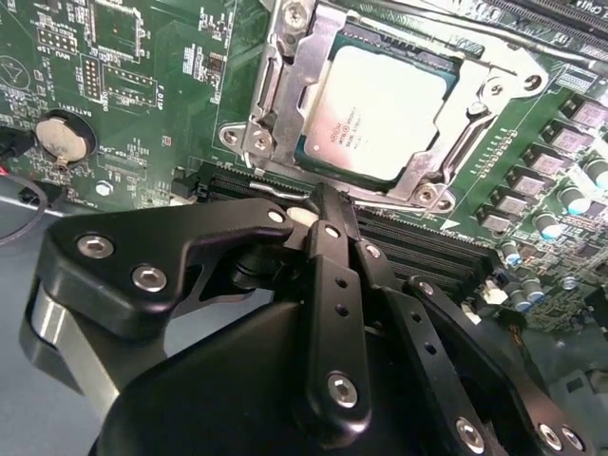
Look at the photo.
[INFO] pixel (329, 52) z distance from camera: 12 centimeters
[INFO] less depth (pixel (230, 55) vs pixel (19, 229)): pixel (230, 55)
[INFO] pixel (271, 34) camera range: 12 centimeters
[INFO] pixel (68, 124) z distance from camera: 15 centimeters
